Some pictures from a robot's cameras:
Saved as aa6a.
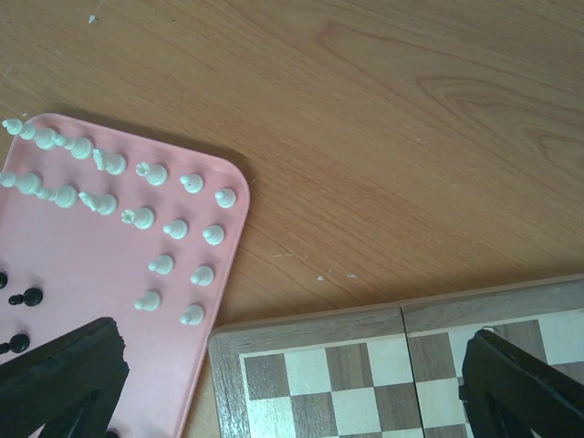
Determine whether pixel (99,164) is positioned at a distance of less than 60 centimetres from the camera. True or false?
True.

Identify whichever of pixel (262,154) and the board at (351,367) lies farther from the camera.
pixel (262,154)

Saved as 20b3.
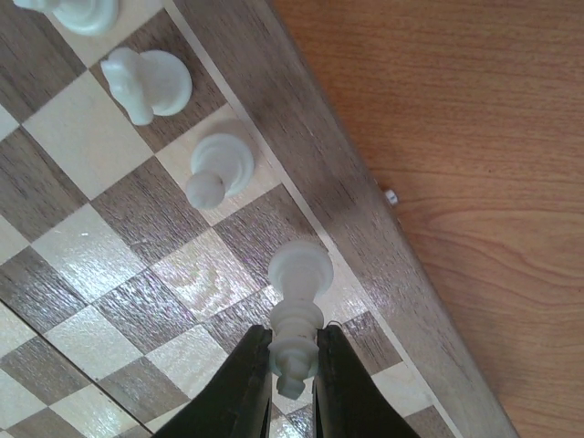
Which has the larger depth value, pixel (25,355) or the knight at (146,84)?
pixel (25,355)

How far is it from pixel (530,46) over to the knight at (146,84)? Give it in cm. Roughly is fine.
13

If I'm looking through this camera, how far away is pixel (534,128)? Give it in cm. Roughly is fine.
14

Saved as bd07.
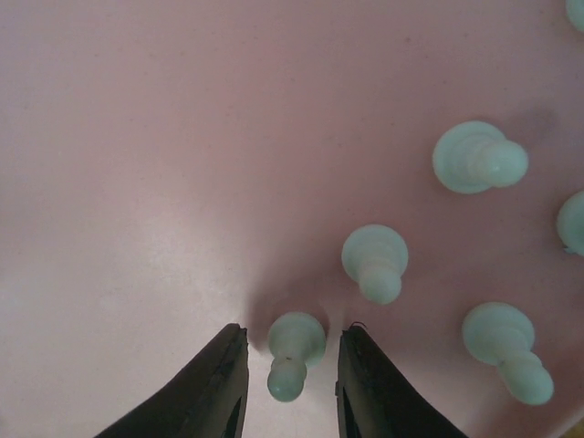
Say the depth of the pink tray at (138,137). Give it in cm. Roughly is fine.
9

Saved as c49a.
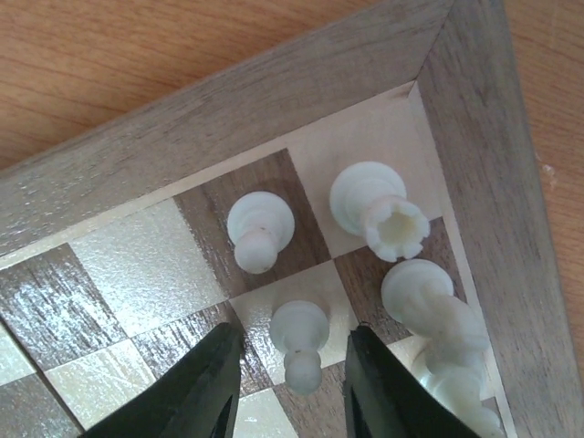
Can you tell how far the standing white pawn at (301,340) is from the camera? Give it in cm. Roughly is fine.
9

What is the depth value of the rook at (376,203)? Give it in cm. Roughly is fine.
6

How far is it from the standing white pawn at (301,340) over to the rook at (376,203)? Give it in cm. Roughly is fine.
4

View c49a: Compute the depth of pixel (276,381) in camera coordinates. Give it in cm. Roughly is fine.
10

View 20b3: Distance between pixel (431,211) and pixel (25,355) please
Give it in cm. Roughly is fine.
18

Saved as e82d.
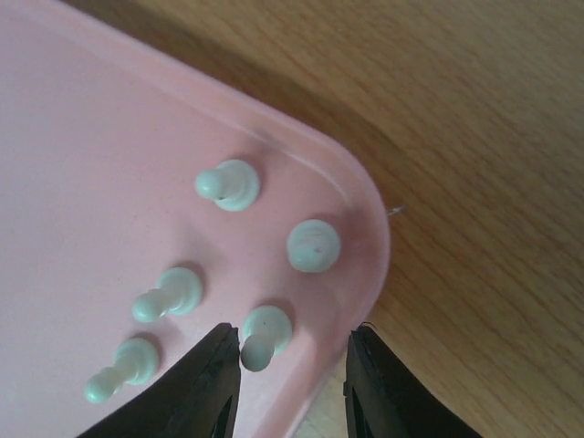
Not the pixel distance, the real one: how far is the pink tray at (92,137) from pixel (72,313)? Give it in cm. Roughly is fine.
7

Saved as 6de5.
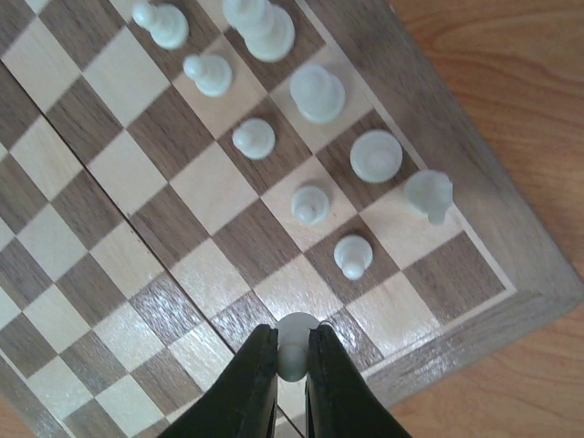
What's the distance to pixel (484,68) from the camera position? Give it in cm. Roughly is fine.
15

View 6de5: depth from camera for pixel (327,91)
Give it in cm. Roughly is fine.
11

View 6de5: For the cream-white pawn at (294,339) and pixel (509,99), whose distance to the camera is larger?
pixel (509,99)

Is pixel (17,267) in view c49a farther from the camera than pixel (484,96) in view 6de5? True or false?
False.

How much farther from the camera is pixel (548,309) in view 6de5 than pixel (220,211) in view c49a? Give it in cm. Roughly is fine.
6

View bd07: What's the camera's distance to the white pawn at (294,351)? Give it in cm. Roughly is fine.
9

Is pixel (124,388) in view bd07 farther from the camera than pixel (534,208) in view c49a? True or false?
True.

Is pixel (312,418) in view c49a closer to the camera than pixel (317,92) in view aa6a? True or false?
True.

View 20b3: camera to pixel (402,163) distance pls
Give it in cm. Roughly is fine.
14

